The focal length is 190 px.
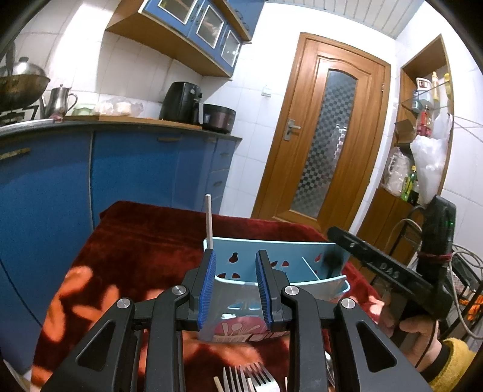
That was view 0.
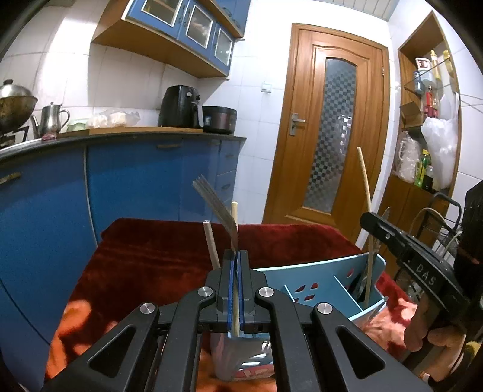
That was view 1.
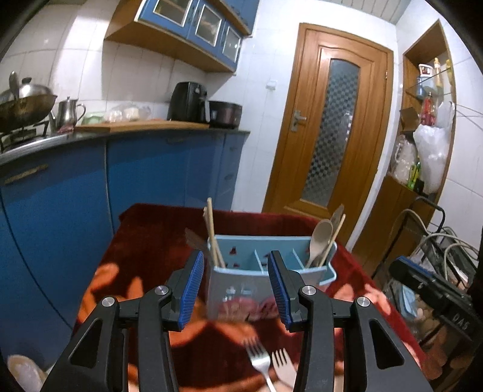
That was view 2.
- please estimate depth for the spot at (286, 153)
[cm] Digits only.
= 146.1
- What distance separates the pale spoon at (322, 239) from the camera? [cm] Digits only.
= 26.0
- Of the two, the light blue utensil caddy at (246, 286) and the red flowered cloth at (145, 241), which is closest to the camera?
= light blue utensil caddy
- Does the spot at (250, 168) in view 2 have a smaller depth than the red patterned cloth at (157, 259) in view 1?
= No
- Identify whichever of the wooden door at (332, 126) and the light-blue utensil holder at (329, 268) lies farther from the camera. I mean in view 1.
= wooden door
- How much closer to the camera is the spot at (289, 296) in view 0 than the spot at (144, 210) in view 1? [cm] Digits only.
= 59.5
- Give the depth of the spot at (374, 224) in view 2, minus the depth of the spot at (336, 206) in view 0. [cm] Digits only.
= -32.0
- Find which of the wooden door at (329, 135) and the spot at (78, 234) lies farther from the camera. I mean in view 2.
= wooden door at (329, 135)
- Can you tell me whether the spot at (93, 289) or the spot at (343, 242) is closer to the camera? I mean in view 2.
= spot at (93, 289)
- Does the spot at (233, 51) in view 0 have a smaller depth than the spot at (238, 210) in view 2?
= Yes
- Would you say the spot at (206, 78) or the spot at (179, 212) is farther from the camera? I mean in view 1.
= spot at (206, 78)
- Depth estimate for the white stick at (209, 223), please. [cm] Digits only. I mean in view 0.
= 16.9
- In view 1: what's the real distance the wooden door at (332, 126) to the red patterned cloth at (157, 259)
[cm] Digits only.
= 143.1
